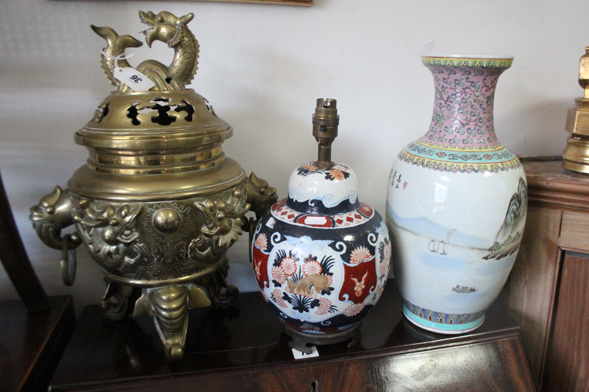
<question>I'm about to grab the gilt metal object at pixel <155, 190>. How wide is it?</question>
<answer>~0.296m</answer>
<question>What gripper opening do I need for the brass lamp fitting at pixel <325, 130>?</question>
<answer>~0.032m</answer>
<question>Hey, how wide's the chinese porcelain vase at pixel <457, 200>?</question>
<answer>~0.183m</answer>
<question>The gilt metal object at pixel <155, 190>: how long?</question>
<answer>~0.426m</answer>
<question>Can you estimate how long the chinese porcelain vase at pixel <457, 200> is?</question>
<answer>~0.369m</answer>
<question>Need depth of the gilt metal object at pixel <155, 190> from the camera.</question>
<answer>~0.605m</answer>
